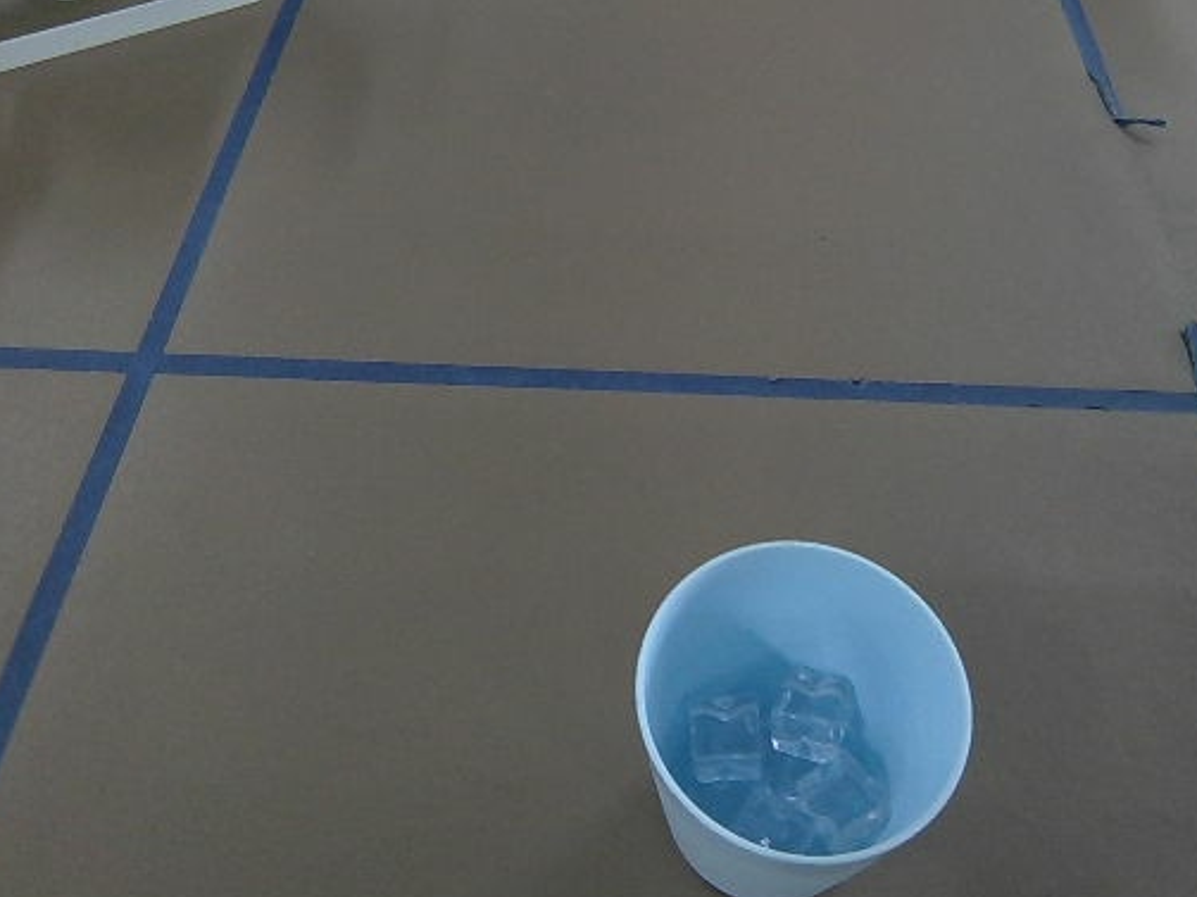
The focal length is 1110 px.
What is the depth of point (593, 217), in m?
0.470
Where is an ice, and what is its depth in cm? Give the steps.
Location: (812, 719)
Edge pixels: (802, 758), (825, 673)
Span in pixels = √((825 − 802)² + (758 − 673)²) = 88 px
Physical span ≈ 2.4 cm
Depth = focal length × physical span / span in pixels = 1110 × 2.4 / 88 = 30.3 cm
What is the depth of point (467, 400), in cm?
40.8
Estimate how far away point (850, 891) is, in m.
0.307
